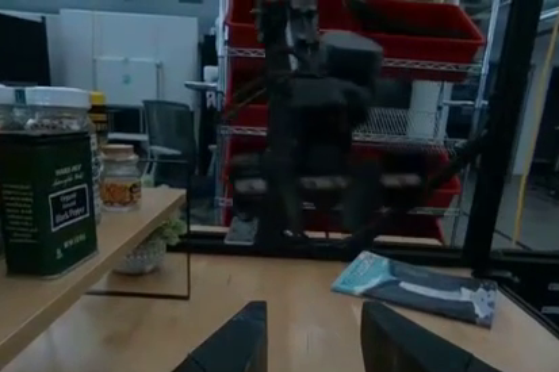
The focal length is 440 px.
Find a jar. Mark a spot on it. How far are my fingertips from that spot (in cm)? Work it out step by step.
Where the fingertips would meet: at (320, 324), depth: about 11.0 cm
Jar: at (121, 180), depth: about 40.3 cm
Ahead = object depth - fingertip depth = 40.3 - 11.0 = 29.3 cm
Right of the fingertips: about -15.6 cm
Down from the fingertips: about -8.1 cm
Straight-line distance = sqrt(ahead^2 + right^2 + down^2) = sqrt(29.3^2 + (-15.6)^2 + (-8.1)^2) = 34.2 cm
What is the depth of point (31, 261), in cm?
24.6
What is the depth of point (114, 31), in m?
4.44
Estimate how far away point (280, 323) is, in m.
0.52
